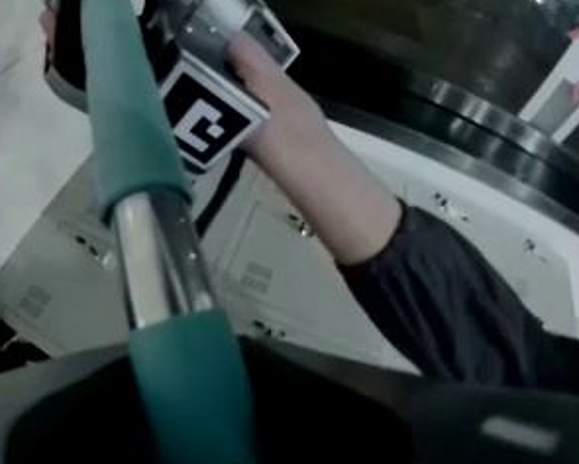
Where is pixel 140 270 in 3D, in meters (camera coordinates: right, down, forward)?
(-0.040, 0.011, 0.073)

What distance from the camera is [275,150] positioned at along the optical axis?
194 millimetres

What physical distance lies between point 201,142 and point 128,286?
0.355 ft

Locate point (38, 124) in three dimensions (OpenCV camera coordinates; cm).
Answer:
(-52.9, -23.2, 45.8)

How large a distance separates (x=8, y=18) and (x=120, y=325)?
2.123 ft

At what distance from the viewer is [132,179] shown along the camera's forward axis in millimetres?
77

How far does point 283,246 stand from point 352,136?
446 mm

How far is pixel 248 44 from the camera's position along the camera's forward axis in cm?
17.2

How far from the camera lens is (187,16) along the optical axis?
14.0 centimetres

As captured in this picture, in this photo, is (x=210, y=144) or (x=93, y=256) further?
(x=93, y=256)

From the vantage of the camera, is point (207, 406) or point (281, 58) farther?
point (281, 58)

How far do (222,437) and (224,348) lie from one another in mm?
23

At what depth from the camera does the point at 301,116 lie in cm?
19.6

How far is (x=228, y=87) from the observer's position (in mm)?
140

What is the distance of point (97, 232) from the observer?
587mm

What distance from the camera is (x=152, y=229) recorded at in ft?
0.25

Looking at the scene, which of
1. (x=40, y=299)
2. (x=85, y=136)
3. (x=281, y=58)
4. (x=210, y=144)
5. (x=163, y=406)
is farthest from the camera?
(x=85, y=136)

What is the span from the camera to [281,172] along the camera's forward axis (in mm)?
203

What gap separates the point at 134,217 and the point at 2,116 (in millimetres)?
603

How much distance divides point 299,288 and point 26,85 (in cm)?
74.7

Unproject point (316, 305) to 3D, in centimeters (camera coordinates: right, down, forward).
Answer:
(6.5, 16.7, 69.4)

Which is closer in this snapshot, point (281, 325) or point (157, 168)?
point (157, 168)

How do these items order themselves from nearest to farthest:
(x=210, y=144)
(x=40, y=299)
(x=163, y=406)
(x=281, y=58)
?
1. (x=163, y=406)
2. (x=210, y=144)
3. (x=281, y=58)
4. (x=40, y=299)
